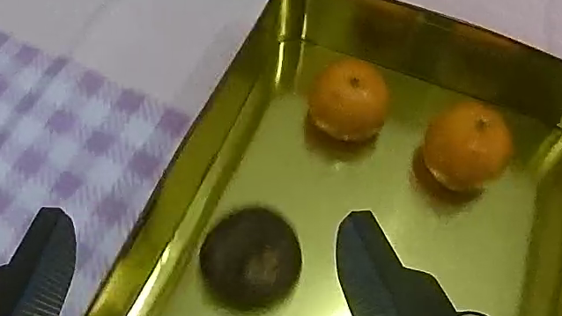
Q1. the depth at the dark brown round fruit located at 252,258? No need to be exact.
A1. 195 mm

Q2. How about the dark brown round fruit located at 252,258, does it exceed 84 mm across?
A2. no

